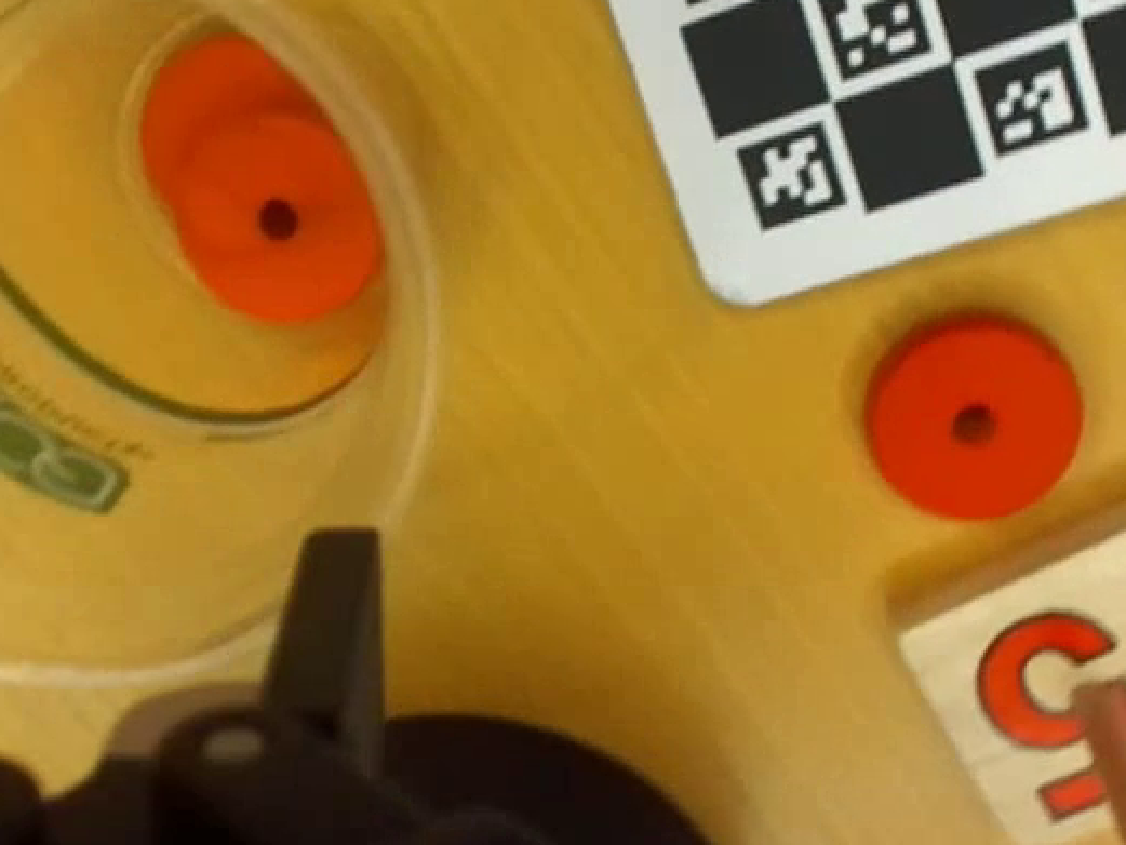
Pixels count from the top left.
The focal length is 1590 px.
Scanning this photo from top to bottom, which of the orange disc @ [971, 385] or the reddish-orange disc @ [279, 227] do you reach last?
A. the reddish-orange disc B. the orange disc
-> B
If the picture were reflected across its vertical centre line, is the reddish-orange disc @ [279, 227] then to the left or right of the orange disc @ [971, 385]?
A. left B. right
-> B
Imagine arms parked at each side of the frame. Which arm, right or left, would need to stretch more to reach the orange disc @ [971, 385]?
A. right B. left
-> B
